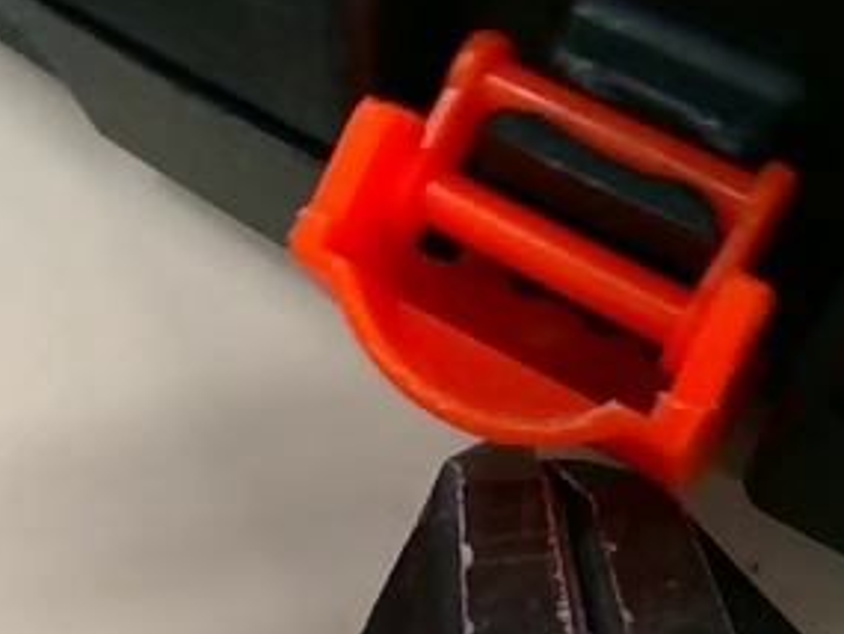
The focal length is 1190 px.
Query: how wide the orange latch at column 516, row 324 is, in cm?
Result: 2.8 cm
Query: What's the depth to the orange latch at column 516, row 324, in cm?
Result: 7.9 cm
